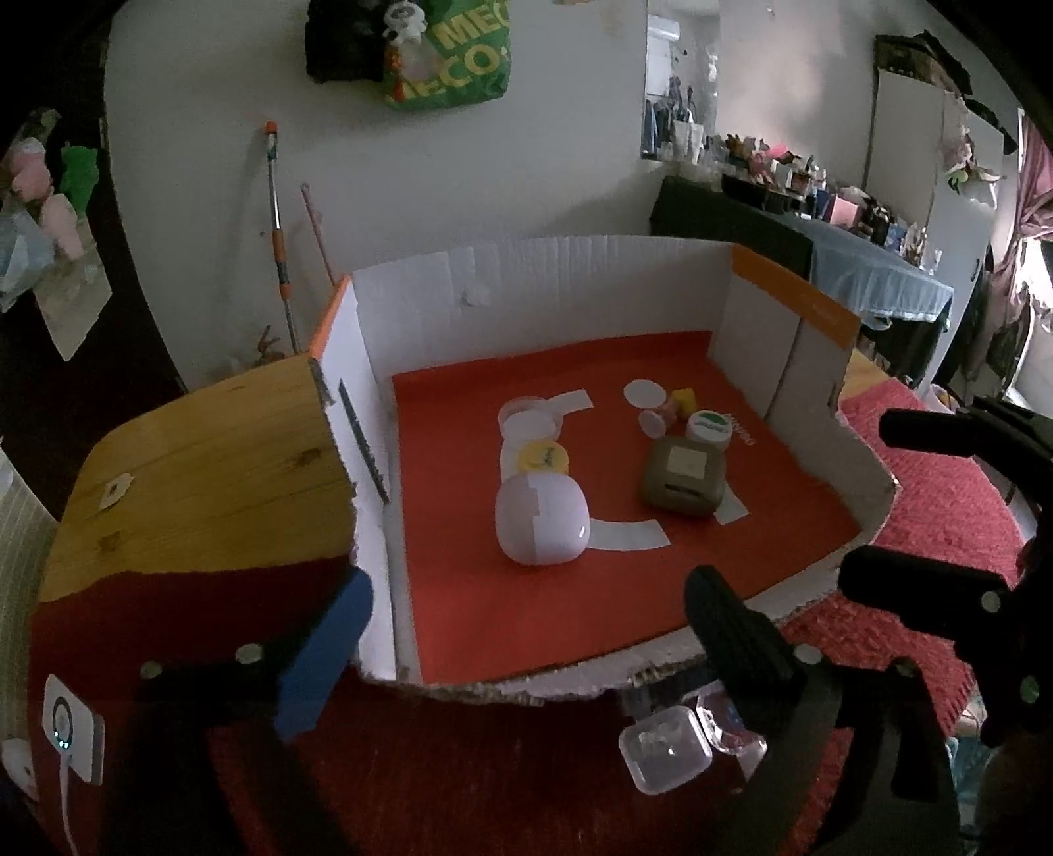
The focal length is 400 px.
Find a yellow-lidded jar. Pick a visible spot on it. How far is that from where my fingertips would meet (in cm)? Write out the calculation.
Where the fingertips would meet: at (526, 561), depth ~ 13.1 cm
Yellow-lidded jar: at (543, 456), depth ~ 23.4 cm
Ahead = object depth - fingertip depth = 23.4 - 13.1 = 10.3 cm
Right of the fingertips ~ 1.0 cm
Down from the fingertips ~ -3.5 cm
Straight-line distance = sqrt(ahead**2 + right**2 + down**2) = sqrt(10.3**2 + 1.0**2 + (-3.5)**2) = 10.9 cm
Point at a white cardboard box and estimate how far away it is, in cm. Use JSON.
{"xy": [540, 277], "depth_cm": 25.4}
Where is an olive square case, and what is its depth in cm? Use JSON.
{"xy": [684, 478], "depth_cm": 21.1}
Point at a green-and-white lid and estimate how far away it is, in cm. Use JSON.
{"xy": [710, 428], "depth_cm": 24.7}
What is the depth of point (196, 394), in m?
0.331
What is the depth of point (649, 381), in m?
0.300
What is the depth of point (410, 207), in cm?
100.1
